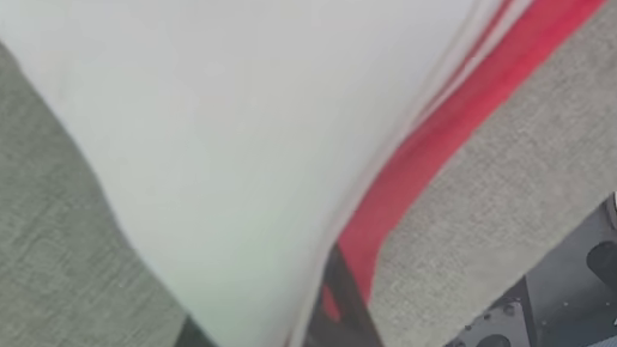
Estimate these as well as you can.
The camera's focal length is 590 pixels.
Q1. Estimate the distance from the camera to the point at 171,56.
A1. roughly 99 mm

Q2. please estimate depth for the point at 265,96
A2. roughly 102 mm

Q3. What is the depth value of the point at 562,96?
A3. roughly 127 mm

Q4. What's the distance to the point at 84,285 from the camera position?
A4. roughly 119 mm

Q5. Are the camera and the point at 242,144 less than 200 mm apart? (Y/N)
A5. Y

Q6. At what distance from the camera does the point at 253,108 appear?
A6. roughly 103 mm

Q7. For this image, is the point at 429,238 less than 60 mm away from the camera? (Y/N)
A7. N

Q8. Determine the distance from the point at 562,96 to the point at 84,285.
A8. roughly 109 mm

